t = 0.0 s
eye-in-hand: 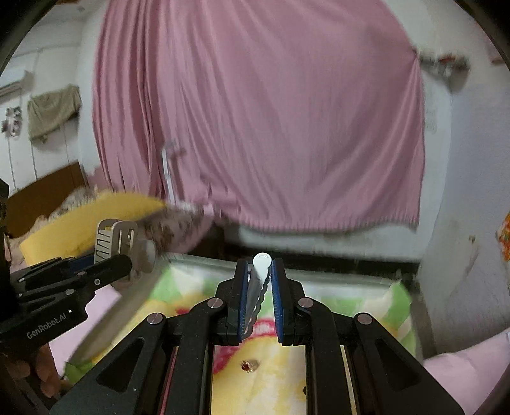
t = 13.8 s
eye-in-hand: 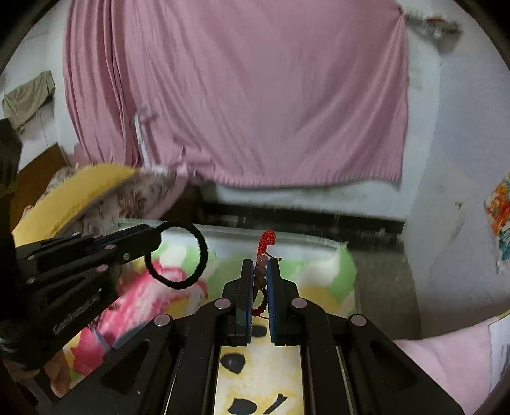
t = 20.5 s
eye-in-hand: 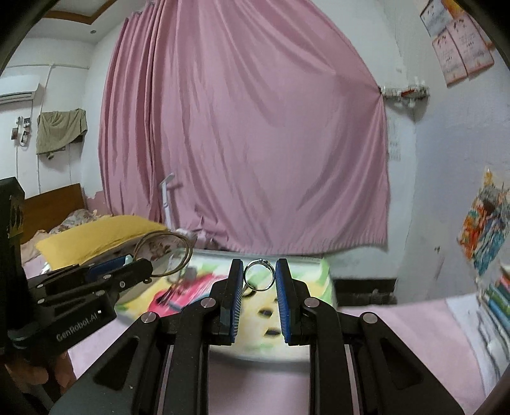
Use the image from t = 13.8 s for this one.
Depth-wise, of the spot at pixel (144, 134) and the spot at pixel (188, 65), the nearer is the spot at pixel (188, 65).
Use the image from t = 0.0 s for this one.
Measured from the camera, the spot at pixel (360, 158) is 84.2 cm away.
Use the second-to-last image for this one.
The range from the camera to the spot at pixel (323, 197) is 111.4 cm.
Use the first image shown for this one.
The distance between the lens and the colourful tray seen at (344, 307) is 22.0 cm.
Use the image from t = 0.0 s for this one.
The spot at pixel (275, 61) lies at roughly 73.7 cm from the camera.
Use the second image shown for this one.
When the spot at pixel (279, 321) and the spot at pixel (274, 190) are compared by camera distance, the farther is the spot at pixel (274, 190).
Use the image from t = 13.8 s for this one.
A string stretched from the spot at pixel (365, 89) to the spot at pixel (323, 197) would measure 66.0 cm.
